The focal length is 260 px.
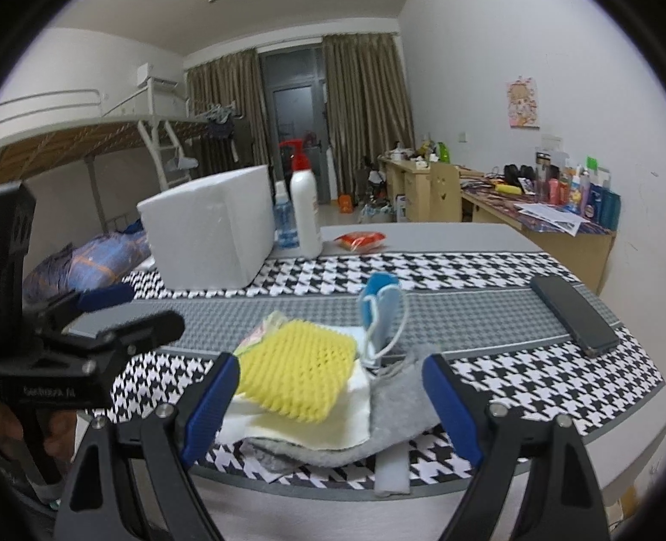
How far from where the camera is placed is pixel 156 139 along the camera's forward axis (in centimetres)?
151.9

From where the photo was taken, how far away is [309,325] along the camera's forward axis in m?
0.224

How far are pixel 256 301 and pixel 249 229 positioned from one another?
0.370ft

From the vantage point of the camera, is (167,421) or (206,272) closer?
(167,421)

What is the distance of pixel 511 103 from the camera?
3.441 feet

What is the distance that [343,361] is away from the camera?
0.593 feet

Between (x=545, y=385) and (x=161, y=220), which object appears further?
(x=161, y=220)

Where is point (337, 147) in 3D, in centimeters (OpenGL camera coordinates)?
(6.3, 175.4, -345.5)

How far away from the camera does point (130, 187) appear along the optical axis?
2.217m

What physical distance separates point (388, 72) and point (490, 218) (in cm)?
343.4

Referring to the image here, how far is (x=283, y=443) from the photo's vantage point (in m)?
0.136

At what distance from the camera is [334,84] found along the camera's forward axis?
9.953ft

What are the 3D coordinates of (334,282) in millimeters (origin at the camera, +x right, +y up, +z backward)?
(2, -17, -363)

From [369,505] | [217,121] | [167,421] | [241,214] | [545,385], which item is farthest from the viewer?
[217,121]

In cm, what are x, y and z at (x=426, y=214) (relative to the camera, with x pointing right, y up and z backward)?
(68.0, 40.8, -178.9)

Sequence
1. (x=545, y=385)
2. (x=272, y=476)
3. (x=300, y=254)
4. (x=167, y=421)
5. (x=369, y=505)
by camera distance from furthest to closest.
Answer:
(x=300, y=254) → (x=545, y=385) → (x=272, y=476) → (x=369, y=505) → (x=167, y=421)

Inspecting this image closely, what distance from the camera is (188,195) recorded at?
0.994 ft

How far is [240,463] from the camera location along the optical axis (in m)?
0.141

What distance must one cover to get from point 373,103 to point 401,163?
5.394 ft

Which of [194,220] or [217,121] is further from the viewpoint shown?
[217,121]

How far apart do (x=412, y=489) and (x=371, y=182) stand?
3219 millimetres

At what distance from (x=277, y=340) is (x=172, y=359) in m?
0.157

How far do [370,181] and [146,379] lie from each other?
3178 millimetres
